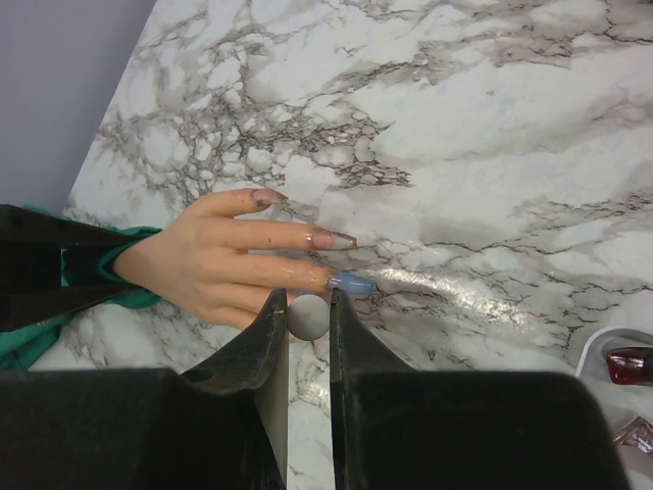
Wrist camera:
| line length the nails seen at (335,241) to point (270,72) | 0.282 meters. |
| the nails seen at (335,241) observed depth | 0.203 meters. |
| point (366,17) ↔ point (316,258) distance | 0.224 meters. |
